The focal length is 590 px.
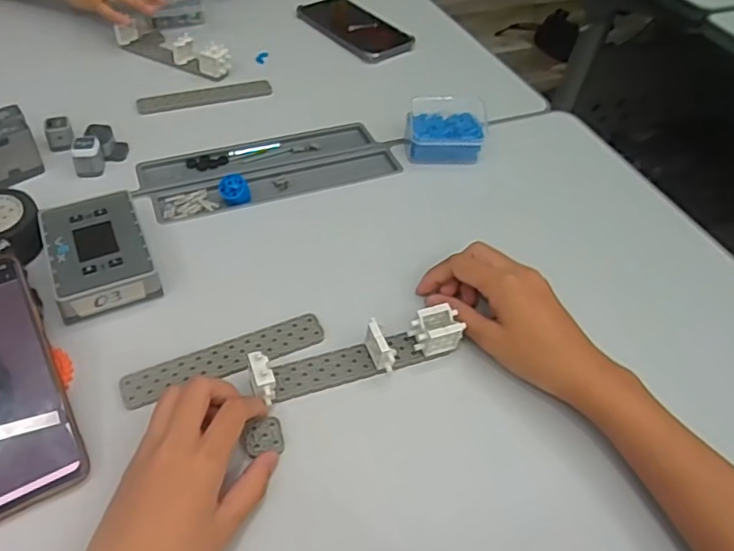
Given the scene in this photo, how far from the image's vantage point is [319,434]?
0.400 meters

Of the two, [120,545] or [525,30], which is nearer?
[120,545]

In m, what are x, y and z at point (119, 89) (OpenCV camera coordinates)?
(-0.276, -0.207, 0.616)

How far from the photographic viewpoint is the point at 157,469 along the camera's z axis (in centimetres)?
32.0

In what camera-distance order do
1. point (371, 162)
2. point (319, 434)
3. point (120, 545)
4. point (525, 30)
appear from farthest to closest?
point (525, 30) → point (371, 162) → point (319, 434) → point (120, 545)

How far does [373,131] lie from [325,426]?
0.337 metres

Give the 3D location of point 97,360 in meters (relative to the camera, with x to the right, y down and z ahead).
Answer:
(-0.196, 0.061, 0.411)

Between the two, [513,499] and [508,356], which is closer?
[513,499]

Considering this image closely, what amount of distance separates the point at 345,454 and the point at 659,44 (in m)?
1.366

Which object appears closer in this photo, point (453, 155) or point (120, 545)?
point (120, 545)

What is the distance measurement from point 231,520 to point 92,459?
10.4 cm

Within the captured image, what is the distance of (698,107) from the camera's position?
137.4 cm

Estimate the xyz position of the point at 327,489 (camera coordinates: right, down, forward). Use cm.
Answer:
(-2.6, 13.4, 37.8)

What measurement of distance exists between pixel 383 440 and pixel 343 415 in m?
0.031

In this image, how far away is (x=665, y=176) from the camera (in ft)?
5.010

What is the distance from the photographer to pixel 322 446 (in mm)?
396

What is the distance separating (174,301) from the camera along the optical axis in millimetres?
453

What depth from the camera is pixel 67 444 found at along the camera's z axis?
356 millimetres

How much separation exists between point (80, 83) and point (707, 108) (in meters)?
1.299

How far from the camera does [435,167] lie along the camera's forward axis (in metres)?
0.588

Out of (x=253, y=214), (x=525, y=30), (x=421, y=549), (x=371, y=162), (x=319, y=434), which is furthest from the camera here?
(x=525, y=30)

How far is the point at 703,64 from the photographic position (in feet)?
4.310

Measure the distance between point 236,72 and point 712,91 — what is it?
3.627ft
